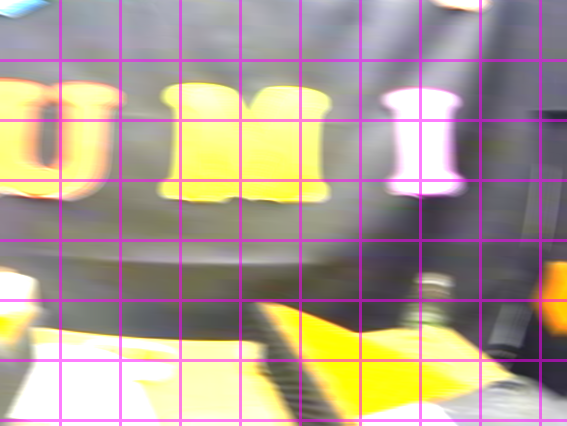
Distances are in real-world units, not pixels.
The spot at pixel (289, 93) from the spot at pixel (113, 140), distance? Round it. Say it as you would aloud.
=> Forty-two centimetres
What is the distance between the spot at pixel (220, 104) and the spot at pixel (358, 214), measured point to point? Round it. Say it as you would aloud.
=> Forty-four centimetres
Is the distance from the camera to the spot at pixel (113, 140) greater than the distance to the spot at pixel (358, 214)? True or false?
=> False
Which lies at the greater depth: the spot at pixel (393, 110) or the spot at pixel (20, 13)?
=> The spot at pixel (393, 110)
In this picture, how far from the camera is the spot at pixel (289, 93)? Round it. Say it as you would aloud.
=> One hundred four centimetres
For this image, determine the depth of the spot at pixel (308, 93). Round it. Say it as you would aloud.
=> One hundred five centimetres
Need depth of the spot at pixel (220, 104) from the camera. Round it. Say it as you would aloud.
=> One hundred one centimetres
